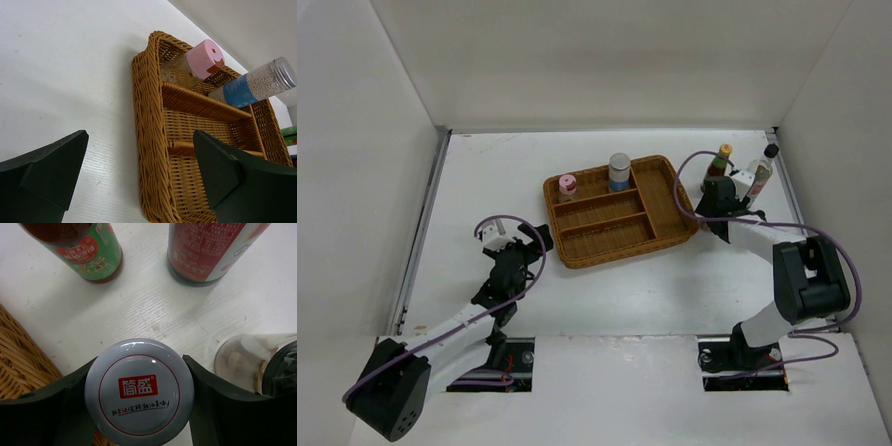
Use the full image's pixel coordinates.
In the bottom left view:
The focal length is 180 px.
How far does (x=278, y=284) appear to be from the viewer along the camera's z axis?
0.189 meters

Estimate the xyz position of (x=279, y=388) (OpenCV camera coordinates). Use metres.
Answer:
(0.069, 0.028, 0.096)

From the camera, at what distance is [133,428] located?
0.088 metres

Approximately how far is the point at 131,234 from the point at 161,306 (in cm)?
8.6

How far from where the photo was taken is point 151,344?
9.7 cm

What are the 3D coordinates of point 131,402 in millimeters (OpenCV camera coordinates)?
(-9, 32, 89)

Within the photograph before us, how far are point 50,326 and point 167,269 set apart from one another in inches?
5.63

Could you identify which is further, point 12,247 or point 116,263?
point 12,247

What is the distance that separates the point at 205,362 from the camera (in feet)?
0.624

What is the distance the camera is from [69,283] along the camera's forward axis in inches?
7.91

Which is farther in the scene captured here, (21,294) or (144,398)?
(21,294)

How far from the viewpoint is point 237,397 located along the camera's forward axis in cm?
6.3

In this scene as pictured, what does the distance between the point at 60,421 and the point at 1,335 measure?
11.0 cm

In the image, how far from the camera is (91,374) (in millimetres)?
93

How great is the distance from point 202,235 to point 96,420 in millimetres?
116

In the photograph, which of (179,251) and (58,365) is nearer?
(179,251)

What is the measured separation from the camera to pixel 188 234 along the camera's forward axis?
0.114m
